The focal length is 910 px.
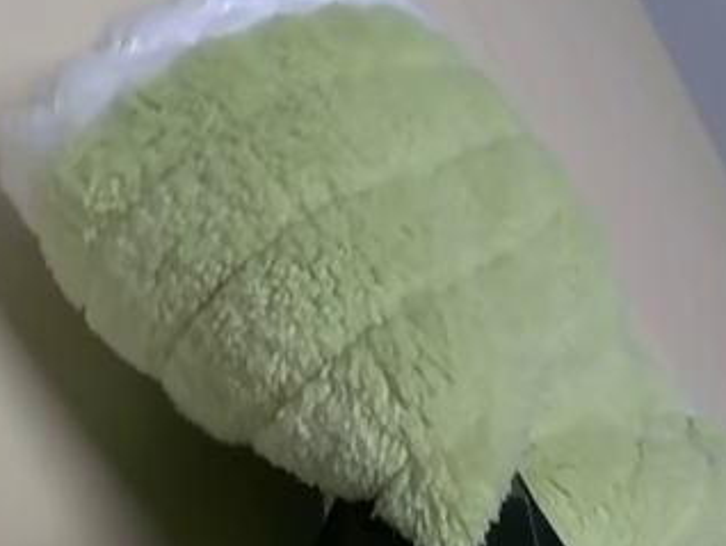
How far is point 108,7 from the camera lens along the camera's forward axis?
0.582 ft

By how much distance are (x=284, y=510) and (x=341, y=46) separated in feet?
0.264

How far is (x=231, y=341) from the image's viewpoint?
0.099 meters

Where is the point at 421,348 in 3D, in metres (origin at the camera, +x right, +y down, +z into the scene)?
(0.007, 0.009, 0.102)

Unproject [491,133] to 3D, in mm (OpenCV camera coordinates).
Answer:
(18, -19, 132)

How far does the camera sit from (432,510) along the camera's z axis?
0.093 metres

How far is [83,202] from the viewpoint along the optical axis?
97mm

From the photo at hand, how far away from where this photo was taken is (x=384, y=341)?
0.101 m

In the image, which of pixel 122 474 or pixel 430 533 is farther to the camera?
pixel 122 474

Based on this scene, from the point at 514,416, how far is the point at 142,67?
0.193 feet

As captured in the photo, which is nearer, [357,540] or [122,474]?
[357,540]

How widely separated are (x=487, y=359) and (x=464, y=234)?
18mm

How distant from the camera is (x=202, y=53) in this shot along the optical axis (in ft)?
0.351

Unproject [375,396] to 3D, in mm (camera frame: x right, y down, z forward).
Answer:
(1, 14, 97)

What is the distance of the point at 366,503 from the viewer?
0.098 m

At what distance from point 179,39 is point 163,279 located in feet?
0.094

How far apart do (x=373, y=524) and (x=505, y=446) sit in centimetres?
1.9

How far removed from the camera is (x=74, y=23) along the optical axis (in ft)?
0.549

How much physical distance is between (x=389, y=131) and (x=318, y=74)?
11mm

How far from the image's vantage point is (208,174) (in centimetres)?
10.1
